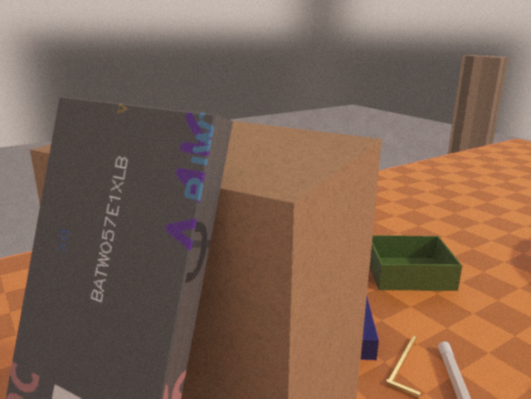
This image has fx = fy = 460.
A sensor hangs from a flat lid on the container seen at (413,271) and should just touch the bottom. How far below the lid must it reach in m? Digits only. 0.022
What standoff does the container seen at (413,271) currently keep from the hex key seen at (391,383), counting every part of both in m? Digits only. 0.063
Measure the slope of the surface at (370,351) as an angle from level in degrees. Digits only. 90
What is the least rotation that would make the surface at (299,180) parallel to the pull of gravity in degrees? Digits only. 90
